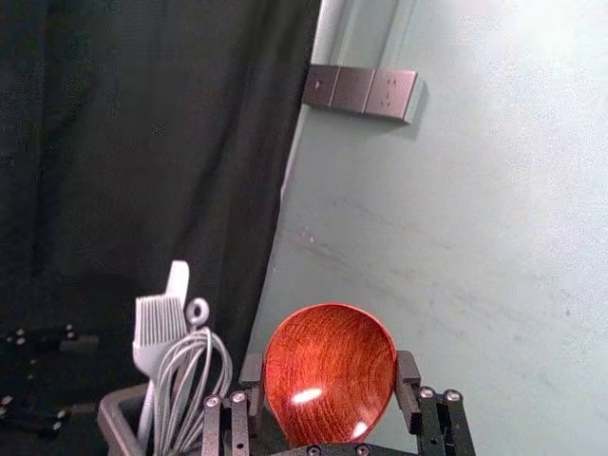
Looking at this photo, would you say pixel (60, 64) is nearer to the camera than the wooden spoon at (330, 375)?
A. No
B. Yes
A. No
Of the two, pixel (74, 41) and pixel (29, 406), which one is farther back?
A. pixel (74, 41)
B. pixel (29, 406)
A. pixel (74, 41)
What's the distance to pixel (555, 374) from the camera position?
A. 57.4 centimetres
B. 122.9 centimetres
A. 57.4 centimetres
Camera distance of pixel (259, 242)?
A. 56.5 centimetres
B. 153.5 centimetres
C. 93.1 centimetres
C. 93.1 centimetres
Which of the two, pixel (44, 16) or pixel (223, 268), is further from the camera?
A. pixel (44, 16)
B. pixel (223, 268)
B. pixel (223, 268)
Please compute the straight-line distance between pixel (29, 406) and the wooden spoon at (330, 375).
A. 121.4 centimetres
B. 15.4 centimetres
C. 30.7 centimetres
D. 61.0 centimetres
C. 30.7 centimetres
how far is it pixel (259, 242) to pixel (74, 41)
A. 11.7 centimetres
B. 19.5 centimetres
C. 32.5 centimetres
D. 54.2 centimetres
D. 54.2 centimetres
